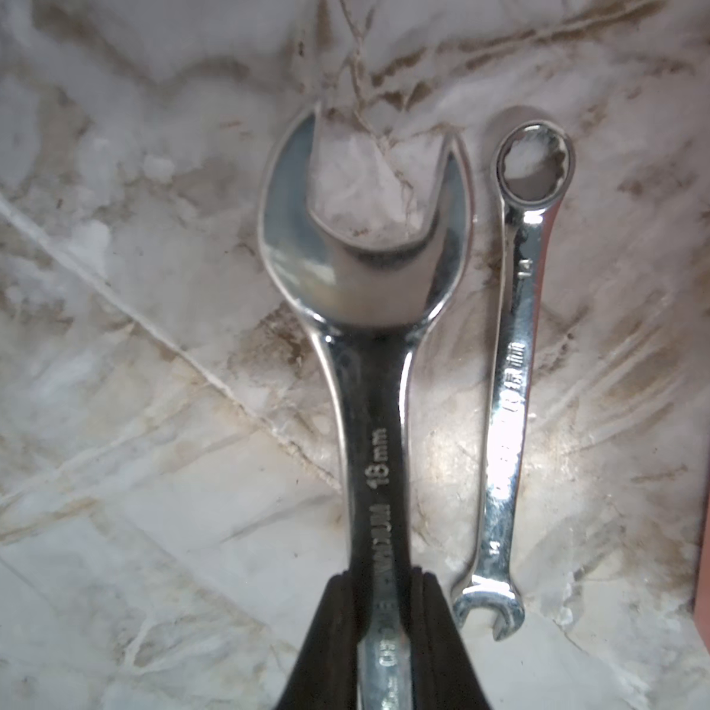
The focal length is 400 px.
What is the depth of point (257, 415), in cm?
15.0
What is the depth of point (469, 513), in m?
0.15
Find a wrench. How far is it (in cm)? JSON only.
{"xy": [529, 196], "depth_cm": 11.9}
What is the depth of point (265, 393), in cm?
14.7
